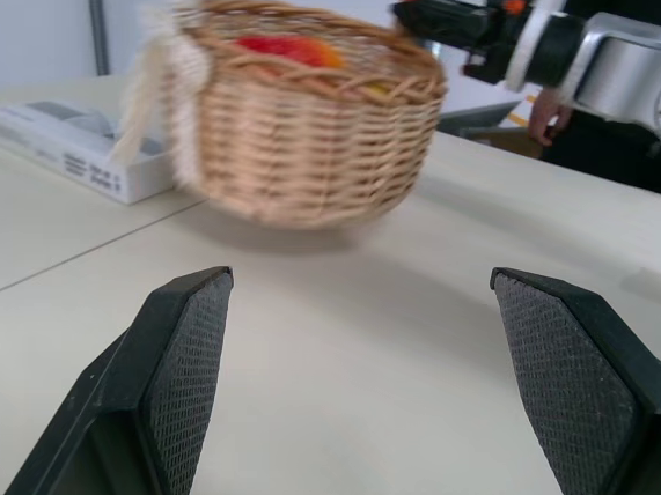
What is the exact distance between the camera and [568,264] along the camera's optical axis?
0.388 meters

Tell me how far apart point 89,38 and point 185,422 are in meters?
0.963

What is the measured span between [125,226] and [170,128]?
0.323ft

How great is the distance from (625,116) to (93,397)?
34.4 centimetres

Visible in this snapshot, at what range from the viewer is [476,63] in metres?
0.330

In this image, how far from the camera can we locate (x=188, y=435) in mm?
73

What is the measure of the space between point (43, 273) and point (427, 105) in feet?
0.838

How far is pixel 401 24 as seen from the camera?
0.347 meters

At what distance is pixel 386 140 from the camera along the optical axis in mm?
268

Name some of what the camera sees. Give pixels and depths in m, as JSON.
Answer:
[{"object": "white box", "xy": [78, 155], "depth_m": 0.362}]

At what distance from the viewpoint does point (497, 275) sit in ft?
0.344

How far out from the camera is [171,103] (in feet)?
0.858

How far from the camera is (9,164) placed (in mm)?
388

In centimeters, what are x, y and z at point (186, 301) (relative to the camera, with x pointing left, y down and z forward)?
(2.4, 0.9, 7.6)

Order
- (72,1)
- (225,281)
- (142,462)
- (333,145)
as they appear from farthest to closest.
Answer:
(72,1)
(333,145)
(225,281)
(142,462)

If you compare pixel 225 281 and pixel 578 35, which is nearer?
pixel 225 281

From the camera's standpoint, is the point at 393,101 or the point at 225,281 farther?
the point at 393,101

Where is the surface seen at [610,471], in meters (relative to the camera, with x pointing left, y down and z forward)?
(-0.040, 0.032, 0.065)
